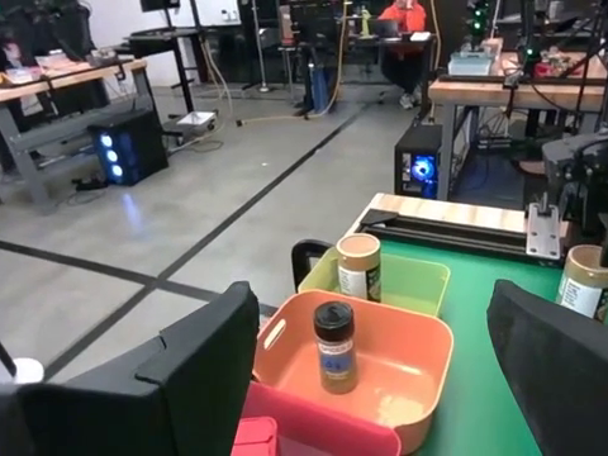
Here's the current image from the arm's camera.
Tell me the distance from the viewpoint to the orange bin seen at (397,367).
About 50 centimeters

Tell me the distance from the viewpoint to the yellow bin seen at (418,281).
About 59 centimeters

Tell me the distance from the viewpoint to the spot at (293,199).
About 291 centimeters

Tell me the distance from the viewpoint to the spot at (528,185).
About 225 centimeters

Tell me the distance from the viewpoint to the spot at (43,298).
About 218 centimeters

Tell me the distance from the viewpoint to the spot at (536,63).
About 181 centimeters

